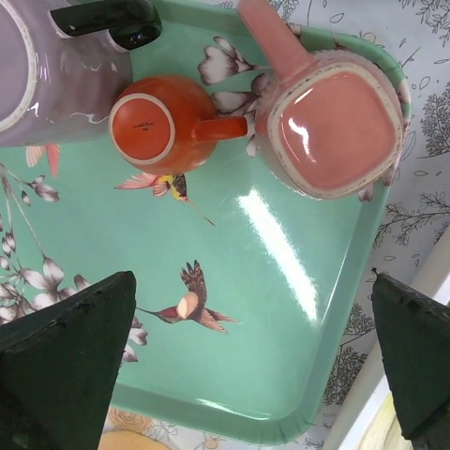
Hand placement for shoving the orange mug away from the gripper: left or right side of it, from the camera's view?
right
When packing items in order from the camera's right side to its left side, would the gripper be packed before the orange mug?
yes
